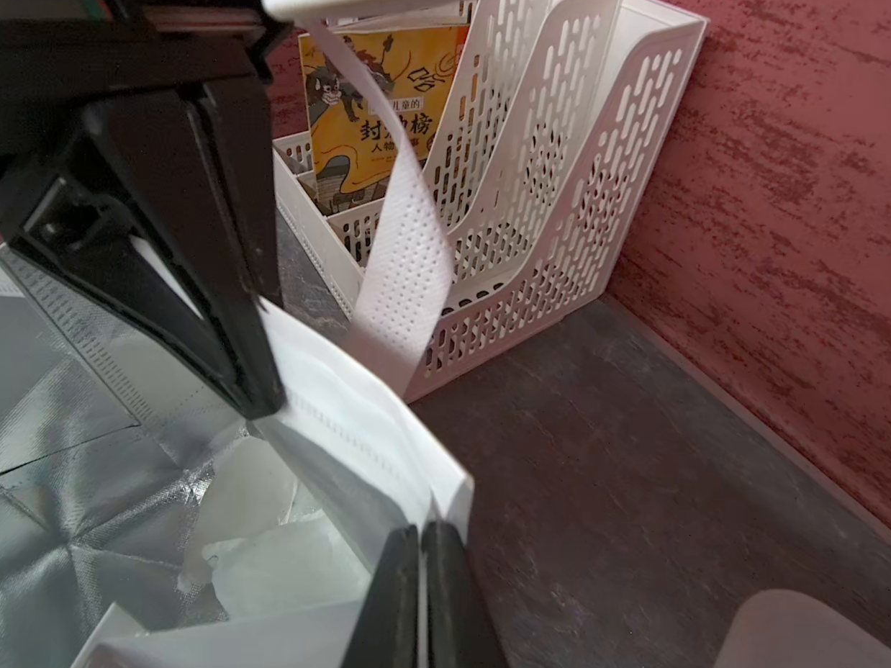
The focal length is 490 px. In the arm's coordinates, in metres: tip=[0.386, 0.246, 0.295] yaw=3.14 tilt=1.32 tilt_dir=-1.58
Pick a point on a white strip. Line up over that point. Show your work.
White strip: at (408, 276)
Where the gripper would land: below the image
Offset right in the image ≈ -0.004 m
Offset up in the image ≈ 0.063 m
Image right, in the arm's axes = (cos(yaw), sin(yaw)) = (cos(3.14), sin(3.14)) = (-1.000, 0.002)
Image up, in the arm's axes = (-sin(yaw), cos(yaw)) = (-0.002, -1.000)
Move = offset right × image right + offset up × image up = -0.004 × (-1.000, 0.002) + 0.063 × (-0.002, -1.000) = (0.004, -0.063) m
Goal = tip + move = (0.386, 0.246) + (0.004, -0.063) = (0.390, 0.183) m
Distance to move = √(0.004² + (-0.063)²) = 0.063 m
Lined up to begin with (within 0.02 m)? 0.063 ≥ 0.02, so no
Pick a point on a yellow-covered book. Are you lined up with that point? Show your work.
Yellow-covered book: at (408, 57)
Where the gripper would land: below the image
Offset right in the image ≈ -0.011 m
Offset up in the image ≈ 0.422 m
Image right, in the arm's axes = (cos(yaw), sin(yaw)) = (cos(3.14), sin(3.14)) = (-1.000, 0.002)
Image up, in the arm's axes = (-sin(yaw), cos(yaw)) = (-0.002, -1.000)
Move = offset right × image right + offset up × image up = -0.011 × (-1.000, 0.002) + 0.422 × (-0.002, -1.000) = (0.010, -0.422) m
Goal = tip + move = (0.386, 0.246) + (0.010, -0.422) = (0.396, -0.176) m
Distance to move = √(0.010² + (-0.422)²) = 0.422 m
Lined up (within 0.02 m)? 0.422 ≥ 0.02, so no
